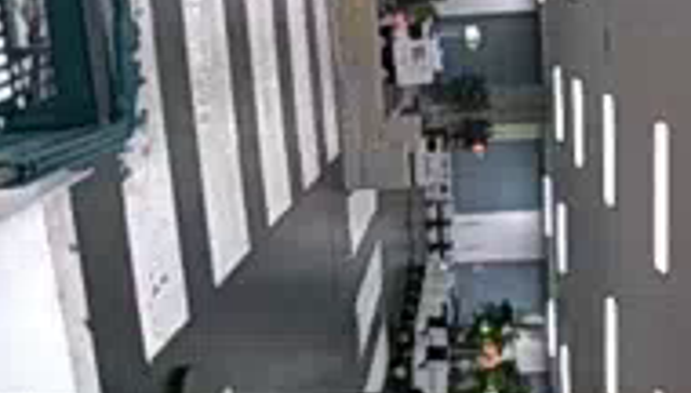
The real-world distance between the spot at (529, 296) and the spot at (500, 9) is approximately 4.1 m.
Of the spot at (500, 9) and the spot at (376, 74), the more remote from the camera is the spot at (500, 9).
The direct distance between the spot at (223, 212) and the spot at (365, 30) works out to 4.2 m.
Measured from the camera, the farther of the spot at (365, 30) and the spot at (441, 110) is the spot at (441, 110).
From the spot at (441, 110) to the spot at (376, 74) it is 3.7 m.
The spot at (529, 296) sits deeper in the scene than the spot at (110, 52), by 10.8 m.
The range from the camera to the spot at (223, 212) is 3.5 m.
